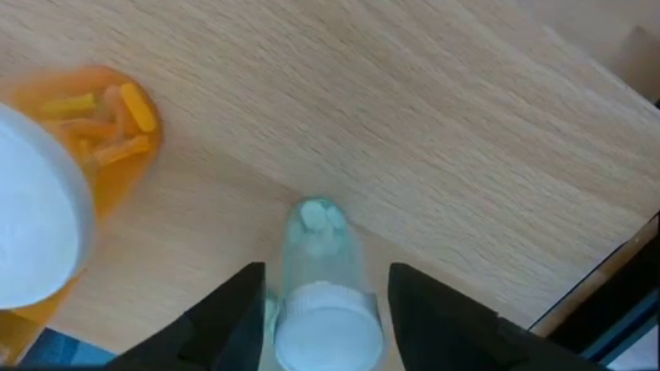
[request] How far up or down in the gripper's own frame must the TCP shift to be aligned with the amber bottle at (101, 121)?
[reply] 0.037m up
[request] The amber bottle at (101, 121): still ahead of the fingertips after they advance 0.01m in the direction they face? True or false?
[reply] True
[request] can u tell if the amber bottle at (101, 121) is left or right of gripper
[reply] Left
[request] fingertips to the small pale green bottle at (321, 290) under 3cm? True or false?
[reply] True
